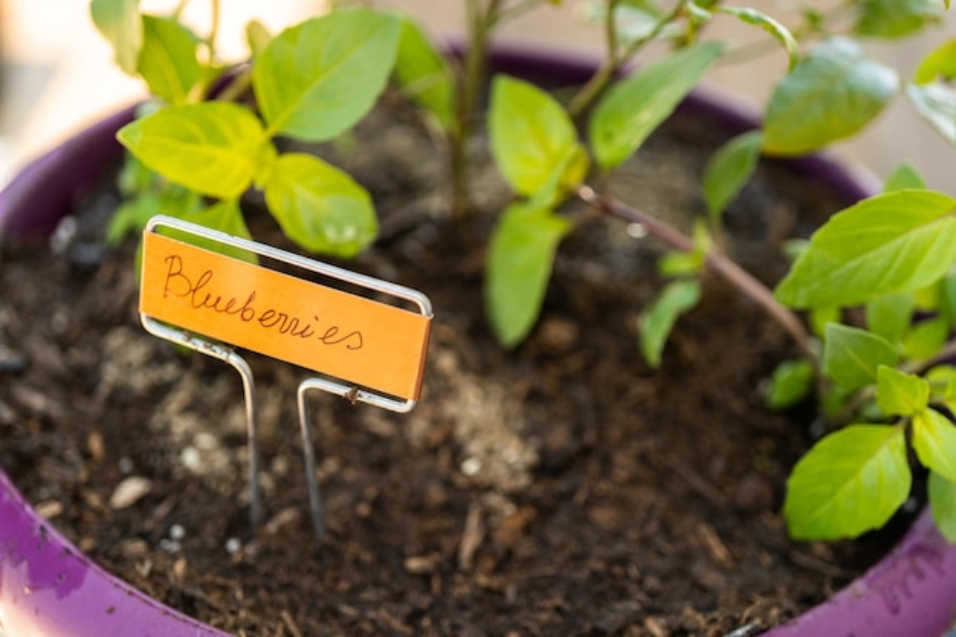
Prompt: Edge to edge, how wide is the metal label stake seen at x=286, y=326?
A: 0.137 meters B: 0.211 meters C: 0.089 meters D: 0.058 meters
Response: C

Prompt: What's the grasp width for the green leaf seen at x=200, y=145?
A: 0.027 meters B: 0.009 meters C: 0.046 meters D: 0.016 meters
Response: A

Prompt: which one is more distant the twig in soil seen at x=471, y=538 or the metal label stake seen at x=286, y=326
A: the twig in soil B: the metal label stake
Response: A

Prompt: length the green leaf seen at x=200, y=145 please
A: 0.013 meters B: 0.024 meters C: 0.088 meters D: 0.046 meters
Response: D

Prompt: What's your best estimate of how long the twig in soil seen at x=471, y=538 is?
A: 0.075 meters B: 0.042 meters C: 0.024 meters
Response: C

Prompt: how wide the plant stem seen at x=712, y=263 is?
Response: 0.005 meters

